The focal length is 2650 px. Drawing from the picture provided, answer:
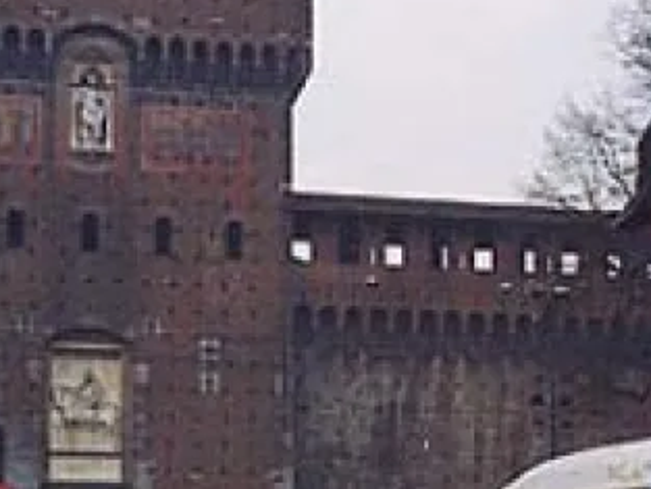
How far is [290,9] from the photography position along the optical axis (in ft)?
175

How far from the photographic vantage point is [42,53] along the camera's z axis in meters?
51.2

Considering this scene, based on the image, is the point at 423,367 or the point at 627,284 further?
the point at 423,367

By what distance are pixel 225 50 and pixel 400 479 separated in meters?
9.11

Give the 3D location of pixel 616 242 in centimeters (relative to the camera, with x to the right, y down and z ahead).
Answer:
(391, -3, 3566)

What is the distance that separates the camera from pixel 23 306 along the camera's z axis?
5039 cm

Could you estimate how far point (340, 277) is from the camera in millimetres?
52685

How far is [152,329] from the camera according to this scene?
50743mm

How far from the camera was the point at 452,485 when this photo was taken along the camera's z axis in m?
52.9

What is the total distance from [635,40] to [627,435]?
17.2 meters

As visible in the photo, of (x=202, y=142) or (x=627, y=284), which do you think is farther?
(x=202, y=142)

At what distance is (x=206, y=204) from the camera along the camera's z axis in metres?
51.5

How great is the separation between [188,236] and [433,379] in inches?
233

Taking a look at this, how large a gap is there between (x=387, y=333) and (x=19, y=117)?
8478 mm

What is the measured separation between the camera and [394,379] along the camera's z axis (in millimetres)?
52793

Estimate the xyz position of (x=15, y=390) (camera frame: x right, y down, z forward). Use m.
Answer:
(-5.82, 2.73, 49.93)

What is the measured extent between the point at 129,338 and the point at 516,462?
8542mm

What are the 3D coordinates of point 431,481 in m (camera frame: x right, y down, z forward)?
(2.10, 4.70, 52.68)

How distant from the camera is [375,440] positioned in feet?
172

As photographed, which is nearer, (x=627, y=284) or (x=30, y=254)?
(x=627, y=284)

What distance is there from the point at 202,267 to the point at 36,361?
12.3 feet
